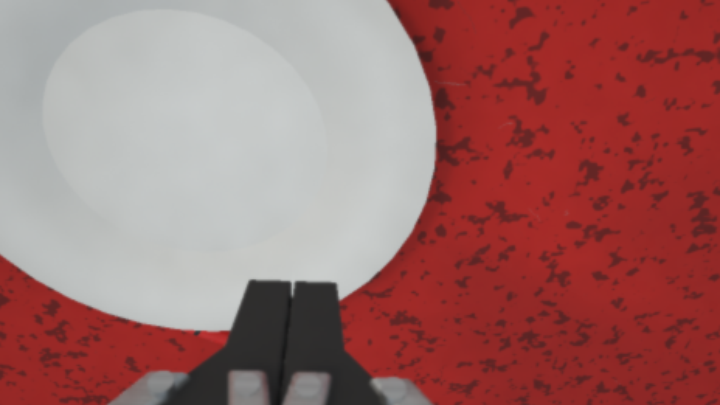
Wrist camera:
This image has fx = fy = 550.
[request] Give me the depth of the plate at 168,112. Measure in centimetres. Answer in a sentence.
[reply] From where the picture was taken, the plate at 168,112 is about 20.6 cm away.
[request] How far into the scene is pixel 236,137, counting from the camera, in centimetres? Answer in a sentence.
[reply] The scene depth at pixel 236,137 is 21.3 cm.
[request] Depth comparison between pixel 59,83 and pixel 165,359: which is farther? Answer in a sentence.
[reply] Between pixel 59,83 and pixel 165,359, the one lying at greater depth is pixel 165,359.
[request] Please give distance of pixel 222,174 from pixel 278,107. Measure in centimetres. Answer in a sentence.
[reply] A string stretched from pixel 222,174 to pixel 278,107 would measure 3.8 cm.
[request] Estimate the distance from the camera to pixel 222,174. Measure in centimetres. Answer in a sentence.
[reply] The depth of pixel 222,174 is 22.3 cm.
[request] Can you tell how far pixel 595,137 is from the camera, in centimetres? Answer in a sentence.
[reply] The z-distance from the camera to pixel 595,137 is 22.4 cm.
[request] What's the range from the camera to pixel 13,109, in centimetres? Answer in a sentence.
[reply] The range from the camera to pixel 13,109 is 19.8 cm.
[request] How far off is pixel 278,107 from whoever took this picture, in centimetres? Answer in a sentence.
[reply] Pixel 278,107 has a depth from the camera of 20.6 cm.
